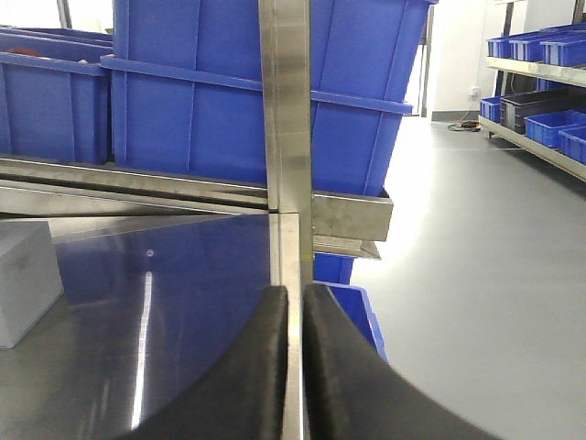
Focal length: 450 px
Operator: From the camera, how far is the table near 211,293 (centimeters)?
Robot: 45.3
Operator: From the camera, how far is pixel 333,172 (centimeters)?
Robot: 74.0
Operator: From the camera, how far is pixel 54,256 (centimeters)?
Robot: 44.9
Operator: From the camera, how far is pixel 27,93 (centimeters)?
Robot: 70.2
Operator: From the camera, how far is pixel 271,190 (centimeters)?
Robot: 65.3
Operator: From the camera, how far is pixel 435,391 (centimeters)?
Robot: 137.4
